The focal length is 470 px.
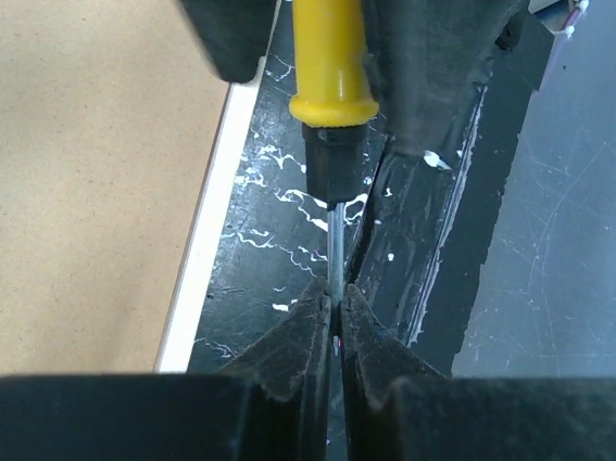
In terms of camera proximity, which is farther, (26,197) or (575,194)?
(575,194)

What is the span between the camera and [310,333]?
97 millimetres

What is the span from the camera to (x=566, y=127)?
17.83 inches

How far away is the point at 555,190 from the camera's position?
1.466 feet

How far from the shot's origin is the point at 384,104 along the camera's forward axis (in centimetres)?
8.1

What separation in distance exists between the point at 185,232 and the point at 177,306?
4.5cm

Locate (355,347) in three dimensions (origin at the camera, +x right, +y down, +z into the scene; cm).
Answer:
(0.9, 2.2, 9.0)

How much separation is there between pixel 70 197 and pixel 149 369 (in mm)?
108

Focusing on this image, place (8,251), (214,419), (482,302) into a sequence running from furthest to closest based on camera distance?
(482,302)
(8,251)
(214,419)

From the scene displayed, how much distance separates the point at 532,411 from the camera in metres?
0.03

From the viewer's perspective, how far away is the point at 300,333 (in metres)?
0.10

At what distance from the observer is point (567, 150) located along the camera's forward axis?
45.4 centimetres

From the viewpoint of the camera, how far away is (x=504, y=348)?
0.42 m

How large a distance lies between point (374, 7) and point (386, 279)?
1.016 feet

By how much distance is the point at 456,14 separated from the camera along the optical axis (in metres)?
0.07

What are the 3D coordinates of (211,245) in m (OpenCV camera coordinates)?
(-0.058, 0.009, 0.293)

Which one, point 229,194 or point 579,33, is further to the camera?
point 579,33

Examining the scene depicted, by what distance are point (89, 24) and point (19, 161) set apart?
3.36 inches

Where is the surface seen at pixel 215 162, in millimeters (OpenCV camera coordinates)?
(-56, -42, 295)

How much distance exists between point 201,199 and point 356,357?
0.23 meters

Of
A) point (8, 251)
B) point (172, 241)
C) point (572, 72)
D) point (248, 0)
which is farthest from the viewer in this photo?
point (572, 72)

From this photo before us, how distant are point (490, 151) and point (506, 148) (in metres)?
0.02

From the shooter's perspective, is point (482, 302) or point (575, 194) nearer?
point (482, 302)
